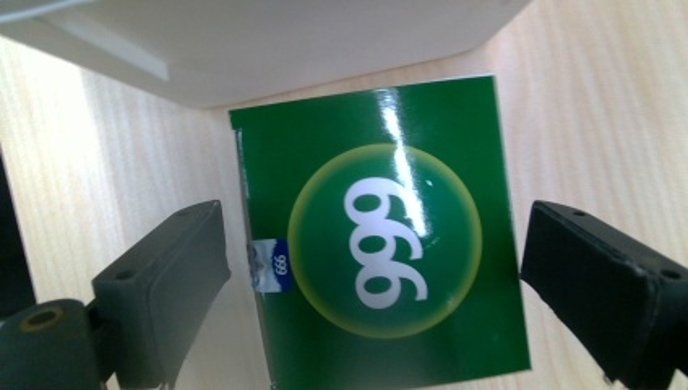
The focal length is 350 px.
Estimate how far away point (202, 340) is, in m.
0.179
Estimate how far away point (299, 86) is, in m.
0.164
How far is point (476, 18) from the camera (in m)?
0.125
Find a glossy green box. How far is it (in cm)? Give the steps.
Location: (374, 164)
Opposite edges: (256, 255), (510, 223)
Span in the image = sqrt((510 - 256)**2 + (255 - 223)**2) = 256 px
Actual span ~ 7.2 cm
Distance = focal length * actual span / span in the image = 350 * 7.2 / 256 = 9.8 cm
